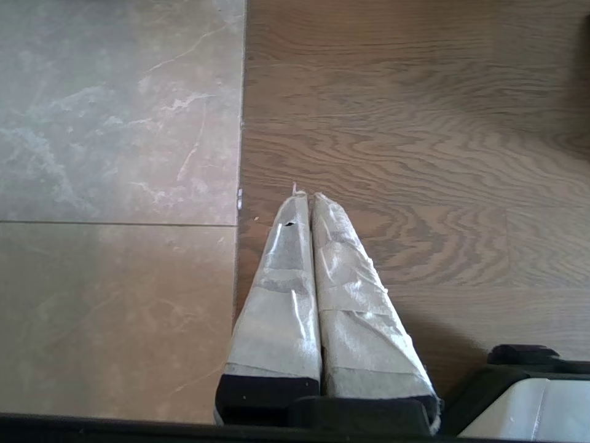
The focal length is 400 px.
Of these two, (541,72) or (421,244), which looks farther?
(541,72)

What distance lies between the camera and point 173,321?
606 millimetres

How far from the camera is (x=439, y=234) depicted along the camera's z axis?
2.166ft

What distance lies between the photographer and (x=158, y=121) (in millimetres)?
679

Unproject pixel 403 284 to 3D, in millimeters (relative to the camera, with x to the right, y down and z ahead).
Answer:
(172, 101, 644)

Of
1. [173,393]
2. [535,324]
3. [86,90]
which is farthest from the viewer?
[86,90]

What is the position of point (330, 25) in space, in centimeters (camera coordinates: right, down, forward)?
(6.3, -35.4, 72.5)

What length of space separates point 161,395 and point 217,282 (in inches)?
7.39

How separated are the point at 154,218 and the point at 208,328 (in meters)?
0.200

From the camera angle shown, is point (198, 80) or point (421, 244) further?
point (198, 80)

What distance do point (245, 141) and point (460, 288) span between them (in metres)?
0.426

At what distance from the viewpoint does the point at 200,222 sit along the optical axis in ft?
2.116

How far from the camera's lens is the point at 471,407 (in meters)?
0.397

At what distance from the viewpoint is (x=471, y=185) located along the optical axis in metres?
0.677

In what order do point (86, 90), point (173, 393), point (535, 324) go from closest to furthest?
point (173, 393) → point (535, 324) → point (86, 90)

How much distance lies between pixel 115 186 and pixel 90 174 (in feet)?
0.167

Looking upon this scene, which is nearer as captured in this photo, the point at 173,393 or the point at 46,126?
the point at 173,393

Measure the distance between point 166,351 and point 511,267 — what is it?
56.1cm

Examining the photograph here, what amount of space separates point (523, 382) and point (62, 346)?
0.616m

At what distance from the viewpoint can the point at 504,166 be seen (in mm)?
684

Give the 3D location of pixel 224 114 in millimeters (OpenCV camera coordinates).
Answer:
(-125, -186, 688)

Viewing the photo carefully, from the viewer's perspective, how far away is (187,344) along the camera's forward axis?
59.9cm

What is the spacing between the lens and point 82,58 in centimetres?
69.8
